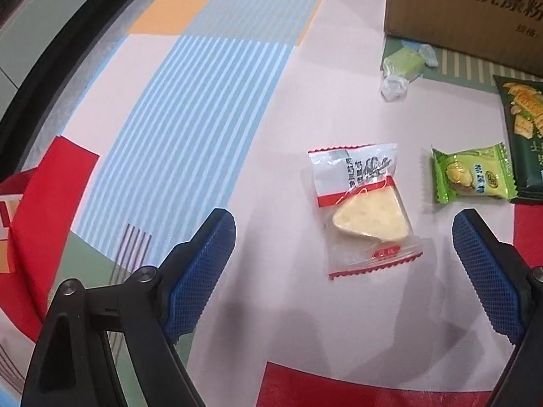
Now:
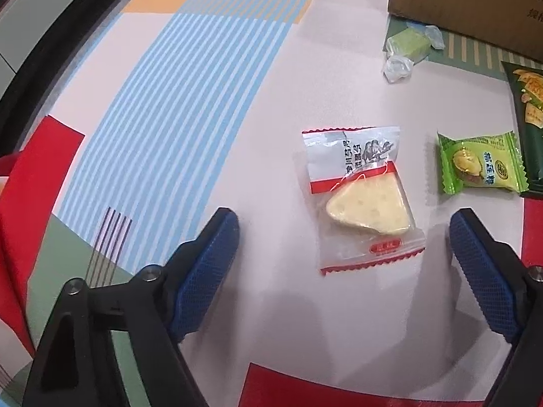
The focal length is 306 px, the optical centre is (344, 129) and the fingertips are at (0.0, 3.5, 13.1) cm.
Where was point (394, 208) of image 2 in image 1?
[393, 217]
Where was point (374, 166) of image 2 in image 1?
[374, 181]
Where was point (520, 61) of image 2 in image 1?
[511, 73]
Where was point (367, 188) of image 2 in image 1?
[369, 200]
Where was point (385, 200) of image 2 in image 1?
[385, 210]
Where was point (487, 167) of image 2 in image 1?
[478, 178]
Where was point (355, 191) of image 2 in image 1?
[358, 203]
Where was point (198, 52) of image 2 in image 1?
[206, 74]
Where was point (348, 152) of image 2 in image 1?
[351, 168]
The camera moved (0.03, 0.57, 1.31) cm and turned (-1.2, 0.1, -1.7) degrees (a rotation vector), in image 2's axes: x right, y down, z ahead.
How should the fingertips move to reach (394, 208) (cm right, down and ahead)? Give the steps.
Same point in image 1: (393, 217)
Lens distortion: small
With the camera's turn undone = (393, 217) rotated by (1.2, -0.1, 1.7) degrees = (390, 211)
Parallax in x = 390 - 394 = -4 px, too small to triangulate
Estimated depth ≈ 11.8 cm
Right of the camera = (x - centre x) * depth / focal length = (394 - 344) * 11.8 / 306 = 1.9 cm
Down from the camera = (y - centre y) * depth / focal length = (208 - 129) * 11.8 / 306 = 3.0 cm
Offset = (right, down, depth) - fingertips = (1.9, 3.0, 11.8) - (0.0, 3.5, 13.1) = (1.9, -0.5, -1.3) cm
Between the fingers? maybe
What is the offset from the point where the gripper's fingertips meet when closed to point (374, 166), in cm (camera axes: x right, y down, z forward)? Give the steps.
Same point in image 1: (374, 181)
Lens distortion: small
With the camera's turn undone = (374, 181) rotated by (1.2, -0.1, 1.7) degrees = (372, 175)
Parallax in y = 175 - 166 = 9 px, too small to triangulate
Estimated depth ≈ 12.6 cm
Right of the camera = (x - centre x) * depth / focal length = (374 - 344) * 12.6 / 306 = 1.2 cm
Down from the camera = (y - centre y) * depth / focal length = (166 - 129) * 12.6 / 306 = 1.5 cm
Offset = (right, down, depth) - fingertips = (1.2, 1.5, 12.6) - (0.0, 3.5, 13.1) = (1.2, -2.0, -0.5) cm
Between the fingers? no
